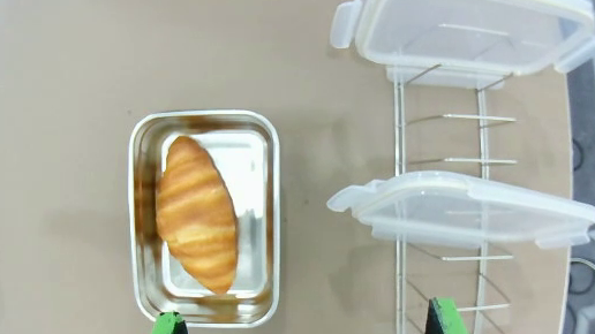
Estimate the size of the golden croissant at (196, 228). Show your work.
Physical size ≈ 12.9 cm
Edges: (193, 139), (199, 282)
Size in the image = √((199 − 193)² + (282 − 139)²) = 143 px
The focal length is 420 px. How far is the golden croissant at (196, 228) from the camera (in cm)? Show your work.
Distance = focal length × physical size / size in the image = 420 × 12.9 / 143 = 37.9 cm
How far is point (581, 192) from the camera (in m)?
1.329
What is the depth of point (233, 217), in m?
0.373
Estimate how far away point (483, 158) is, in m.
0.398
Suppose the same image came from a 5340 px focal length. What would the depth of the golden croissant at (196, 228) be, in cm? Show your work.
Distance = focal length × physical size / size in the image = 5340 × 12.9 / 143 = 481.7 cm
